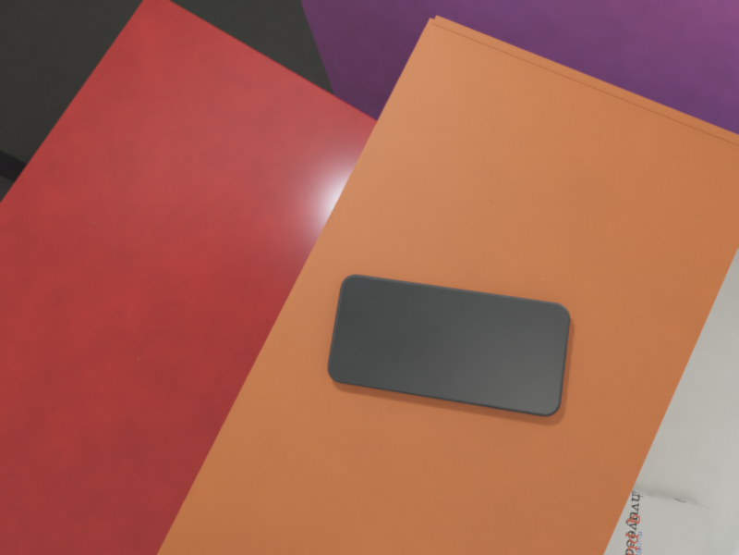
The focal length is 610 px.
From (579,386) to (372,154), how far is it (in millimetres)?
211

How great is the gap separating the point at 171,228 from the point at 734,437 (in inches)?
28.73

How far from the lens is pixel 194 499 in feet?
1.343

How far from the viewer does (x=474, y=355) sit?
0.397m

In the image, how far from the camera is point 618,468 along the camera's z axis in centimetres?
38.5

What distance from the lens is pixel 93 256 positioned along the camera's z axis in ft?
2.914

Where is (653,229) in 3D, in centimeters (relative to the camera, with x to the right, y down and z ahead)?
(18.9, -3.2, 40.5)

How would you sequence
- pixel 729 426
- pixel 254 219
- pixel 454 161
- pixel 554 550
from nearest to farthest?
1. pixel 554 550
2. pixel 454 161
3. pixel 729 426
4. pixel 254 219

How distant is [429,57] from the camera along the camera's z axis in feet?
1.442

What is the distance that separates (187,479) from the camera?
826 millimetres

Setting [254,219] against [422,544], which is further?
[254,219]

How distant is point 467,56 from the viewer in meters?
0.437

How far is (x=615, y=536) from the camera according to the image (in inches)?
18.90

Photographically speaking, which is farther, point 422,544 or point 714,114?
point 714,114

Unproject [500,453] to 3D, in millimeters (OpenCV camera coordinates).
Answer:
(85, 114, 394)

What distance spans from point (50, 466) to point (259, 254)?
0.413 metres

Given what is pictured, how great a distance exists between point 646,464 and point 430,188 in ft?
0.982

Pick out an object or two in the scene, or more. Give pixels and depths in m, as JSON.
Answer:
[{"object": "phone", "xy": [450, 344], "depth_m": 0.399}]
